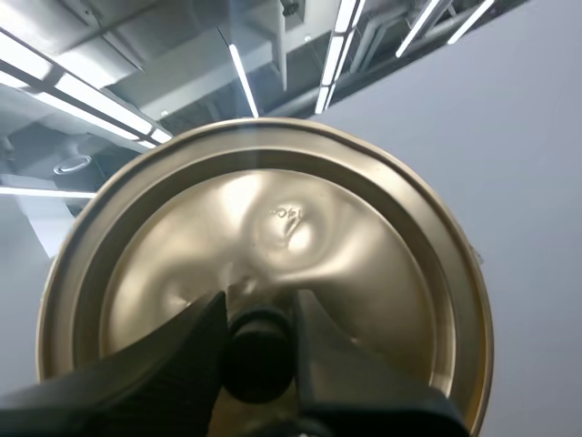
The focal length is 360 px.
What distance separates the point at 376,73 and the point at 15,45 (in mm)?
3565

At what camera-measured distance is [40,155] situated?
2.12m

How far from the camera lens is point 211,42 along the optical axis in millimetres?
1891

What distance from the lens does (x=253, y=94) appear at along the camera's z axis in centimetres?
281.5

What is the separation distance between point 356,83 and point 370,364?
416.0 cm

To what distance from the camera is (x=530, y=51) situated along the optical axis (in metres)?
0.34

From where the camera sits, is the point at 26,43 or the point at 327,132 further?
the point at 26,43

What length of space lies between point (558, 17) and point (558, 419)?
36.4 cm

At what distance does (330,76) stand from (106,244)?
10.172 ft

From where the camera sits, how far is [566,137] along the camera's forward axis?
319mm

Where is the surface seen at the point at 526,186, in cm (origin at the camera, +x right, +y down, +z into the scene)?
(20.8, -2.4, 31.6)

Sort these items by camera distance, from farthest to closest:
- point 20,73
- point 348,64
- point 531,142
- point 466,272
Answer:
point 348,64 > point 20,73 > point 531,142 > point 466,272

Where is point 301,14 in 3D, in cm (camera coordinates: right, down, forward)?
(4.2, -133.7, 236.6)

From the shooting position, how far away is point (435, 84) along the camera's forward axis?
340 mm

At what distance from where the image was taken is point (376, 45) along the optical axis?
347.7 centimetres

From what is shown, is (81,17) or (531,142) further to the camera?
(81,17)

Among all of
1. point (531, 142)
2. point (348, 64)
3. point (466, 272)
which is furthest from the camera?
point (348, 64)

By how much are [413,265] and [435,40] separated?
439.6 cm

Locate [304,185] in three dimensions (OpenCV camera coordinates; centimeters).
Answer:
(0.4, -1.2, 14.9)

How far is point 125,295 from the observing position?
0.481ft

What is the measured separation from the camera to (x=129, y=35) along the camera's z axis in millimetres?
1533

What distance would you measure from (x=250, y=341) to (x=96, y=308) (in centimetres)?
7.5

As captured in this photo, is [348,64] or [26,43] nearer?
[26,43]
